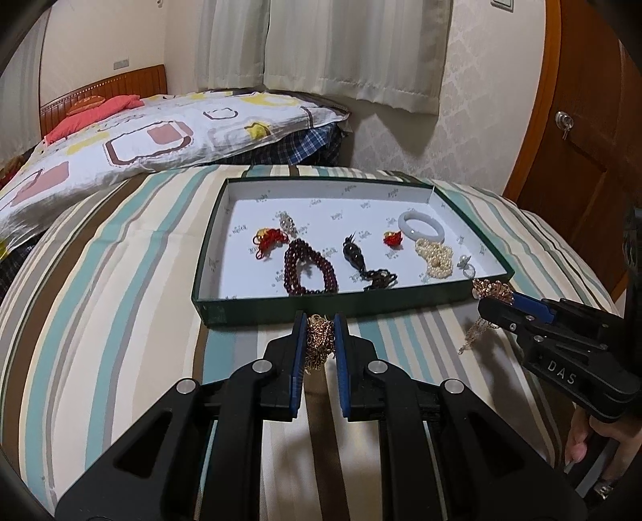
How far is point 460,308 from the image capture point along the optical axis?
0.741 ft

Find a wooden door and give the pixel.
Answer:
(582,160)

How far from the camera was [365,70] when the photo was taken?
75.8 centimetres

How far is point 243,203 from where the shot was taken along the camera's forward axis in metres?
0.33

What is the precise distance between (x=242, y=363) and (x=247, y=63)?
1.40 m

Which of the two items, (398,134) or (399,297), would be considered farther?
(398,134)

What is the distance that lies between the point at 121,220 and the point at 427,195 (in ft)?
1.60

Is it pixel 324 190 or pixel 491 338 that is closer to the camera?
pixel 491 338

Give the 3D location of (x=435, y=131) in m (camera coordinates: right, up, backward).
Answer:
(0.437, 0.487, -0.781)

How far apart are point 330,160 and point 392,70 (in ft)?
1.66

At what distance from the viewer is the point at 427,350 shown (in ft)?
0.61

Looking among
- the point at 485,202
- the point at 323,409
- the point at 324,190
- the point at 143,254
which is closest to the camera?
the point at 323,409

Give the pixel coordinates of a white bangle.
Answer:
(421, 226)

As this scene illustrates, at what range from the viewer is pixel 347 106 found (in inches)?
36.74

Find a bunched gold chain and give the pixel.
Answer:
(319,340)

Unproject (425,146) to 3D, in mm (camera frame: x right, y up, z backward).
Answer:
(409, 441, -844)

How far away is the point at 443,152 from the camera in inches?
31.80

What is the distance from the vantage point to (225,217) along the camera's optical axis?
295 millimetres

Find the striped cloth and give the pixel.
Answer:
[120, 280]

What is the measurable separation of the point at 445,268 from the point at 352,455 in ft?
0.70

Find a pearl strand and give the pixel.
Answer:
[435,256]

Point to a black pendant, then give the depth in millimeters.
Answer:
[355, 254], 252 millimeters

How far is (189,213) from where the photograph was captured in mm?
298
